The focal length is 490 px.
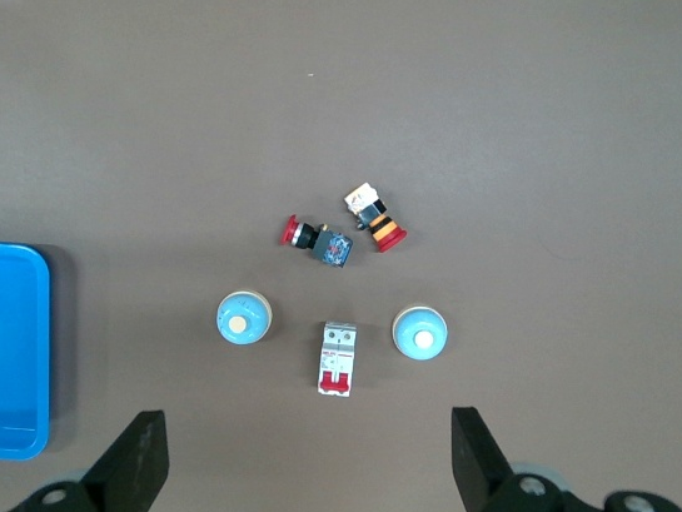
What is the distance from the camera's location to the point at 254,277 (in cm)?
58.4

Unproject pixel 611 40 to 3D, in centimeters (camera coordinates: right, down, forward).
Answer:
(30.6, -24.4, 53.6)

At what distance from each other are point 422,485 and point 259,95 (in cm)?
51.3

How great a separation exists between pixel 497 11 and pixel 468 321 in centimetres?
35.8

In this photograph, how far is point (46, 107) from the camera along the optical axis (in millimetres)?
568

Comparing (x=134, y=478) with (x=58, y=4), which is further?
(x=58, y=4)

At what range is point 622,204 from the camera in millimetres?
558

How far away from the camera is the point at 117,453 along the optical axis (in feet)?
0.403

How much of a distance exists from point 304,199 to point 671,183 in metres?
0.425

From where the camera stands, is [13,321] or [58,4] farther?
[13,321]

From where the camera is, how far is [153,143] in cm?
56.9

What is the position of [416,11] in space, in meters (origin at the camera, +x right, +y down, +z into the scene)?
(0.085, -0.278, 0.540)

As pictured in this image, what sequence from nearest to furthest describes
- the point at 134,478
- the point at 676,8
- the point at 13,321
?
the point at 134,478 < the point at 676,8 < the point at 13,321

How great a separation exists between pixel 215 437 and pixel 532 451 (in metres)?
0.391

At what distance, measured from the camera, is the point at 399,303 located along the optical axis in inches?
22.92

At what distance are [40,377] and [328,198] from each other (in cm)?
40.2

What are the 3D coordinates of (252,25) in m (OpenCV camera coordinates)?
(-0.103, -0.266, 0.548)

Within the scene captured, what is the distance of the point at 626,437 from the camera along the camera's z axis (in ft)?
1.938

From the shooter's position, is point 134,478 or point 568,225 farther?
point 568,225

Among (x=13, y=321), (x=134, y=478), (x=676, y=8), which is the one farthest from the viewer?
(x=13, y=321)

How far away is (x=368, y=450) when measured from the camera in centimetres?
60.5

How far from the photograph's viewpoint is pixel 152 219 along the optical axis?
0.580m

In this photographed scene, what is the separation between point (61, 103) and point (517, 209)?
1.816ft
